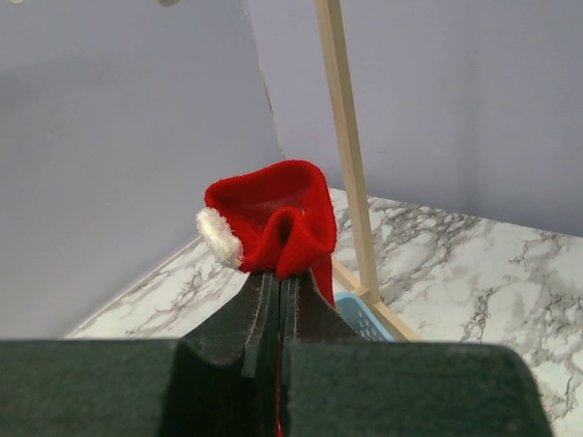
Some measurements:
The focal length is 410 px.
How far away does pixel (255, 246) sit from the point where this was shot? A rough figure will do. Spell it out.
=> Thirteen centimetres.
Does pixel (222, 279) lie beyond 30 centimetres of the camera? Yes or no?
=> Yes.
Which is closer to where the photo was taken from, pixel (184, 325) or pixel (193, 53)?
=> Pixel (184, 325).
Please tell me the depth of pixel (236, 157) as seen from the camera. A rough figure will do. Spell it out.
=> Eighty-four centimetres.
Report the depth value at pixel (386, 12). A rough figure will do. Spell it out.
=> Sixty-one centimetres.
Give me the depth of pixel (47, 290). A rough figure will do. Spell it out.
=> Sixty-one centimetres.
